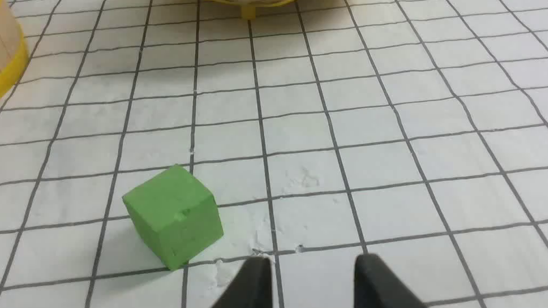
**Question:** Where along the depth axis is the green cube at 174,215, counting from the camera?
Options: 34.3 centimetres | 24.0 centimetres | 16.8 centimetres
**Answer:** 24.0 centimetres

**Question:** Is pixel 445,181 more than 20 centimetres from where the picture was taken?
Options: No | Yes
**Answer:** Yes

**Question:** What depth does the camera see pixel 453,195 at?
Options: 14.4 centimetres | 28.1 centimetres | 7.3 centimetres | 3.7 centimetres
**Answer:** 28.1 centimetres

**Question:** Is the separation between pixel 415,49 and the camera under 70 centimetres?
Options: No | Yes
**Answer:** Yes

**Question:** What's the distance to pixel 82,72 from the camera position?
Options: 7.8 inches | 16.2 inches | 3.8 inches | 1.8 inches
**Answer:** 16.2 inches

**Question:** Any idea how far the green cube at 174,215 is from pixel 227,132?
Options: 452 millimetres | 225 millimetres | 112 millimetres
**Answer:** 112 millimetres

